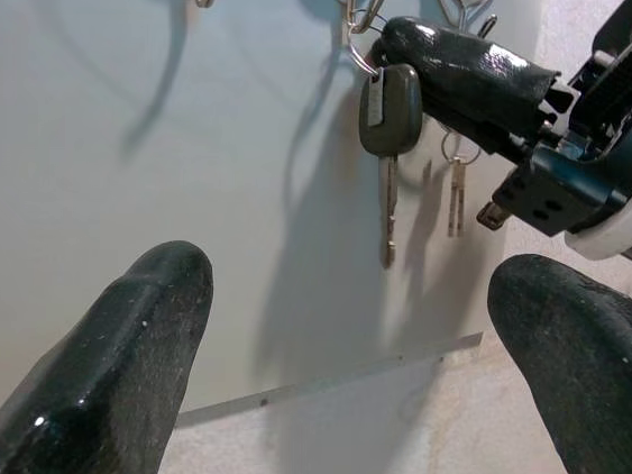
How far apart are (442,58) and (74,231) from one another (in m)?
0.146

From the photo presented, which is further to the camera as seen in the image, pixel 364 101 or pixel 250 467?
pixel 250 467

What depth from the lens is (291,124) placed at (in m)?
0.184

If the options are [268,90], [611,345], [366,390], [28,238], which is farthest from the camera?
[366,390]

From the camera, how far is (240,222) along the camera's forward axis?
0.184 m

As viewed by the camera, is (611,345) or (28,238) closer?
(611,345)

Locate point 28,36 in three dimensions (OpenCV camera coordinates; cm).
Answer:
(-8.7, -6.0, 13.6)

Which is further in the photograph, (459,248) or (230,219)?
(459,248)

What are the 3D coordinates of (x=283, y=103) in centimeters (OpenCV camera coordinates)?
(-1.3, -5.3, 18.0)

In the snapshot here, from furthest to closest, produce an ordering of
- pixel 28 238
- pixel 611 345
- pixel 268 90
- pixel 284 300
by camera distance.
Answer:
pixel 284 300, pixel 268 90, pixel 28 238, pixel 611 345

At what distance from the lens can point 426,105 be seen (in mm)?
183

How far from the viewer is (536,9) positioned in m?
0.234

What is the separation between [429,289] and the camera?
0.252 metres

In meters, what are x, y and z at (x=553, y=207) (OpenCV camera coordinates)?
(0.087, -0.011, 0.166)

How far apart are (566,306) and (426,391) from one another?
0.220m

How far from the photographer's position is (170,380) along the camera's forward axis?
0.253 ft

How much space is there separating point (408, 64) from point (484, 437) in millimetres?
273

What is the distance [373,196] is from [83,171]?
12.1 centimetres

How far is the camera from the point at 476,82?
167mm

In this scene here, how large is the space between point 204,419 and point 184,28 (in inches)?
6.36

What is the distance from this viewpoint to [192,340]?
0.089 m

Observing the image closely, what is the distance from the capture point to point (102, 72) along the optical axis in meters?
0.147

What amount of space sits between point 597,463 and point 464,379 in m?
0.240
